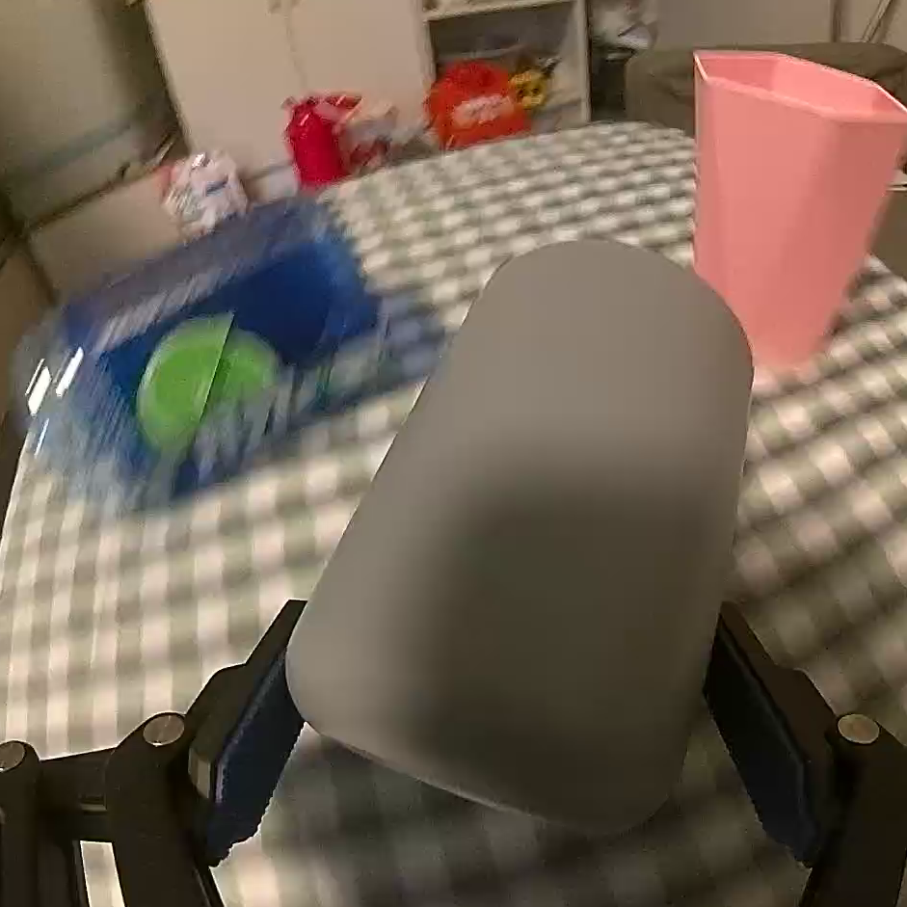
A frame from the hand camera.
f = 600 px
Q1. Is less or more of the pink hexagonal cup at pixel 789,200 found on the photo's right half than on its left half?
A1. more

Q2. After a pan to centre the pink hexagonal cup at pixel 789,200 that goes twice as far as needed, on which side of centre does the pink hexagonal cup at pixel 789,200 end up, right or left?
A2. left

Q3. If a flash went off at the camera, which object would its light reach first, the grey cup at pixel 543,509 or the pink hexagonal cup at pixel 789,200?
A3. the grey cup

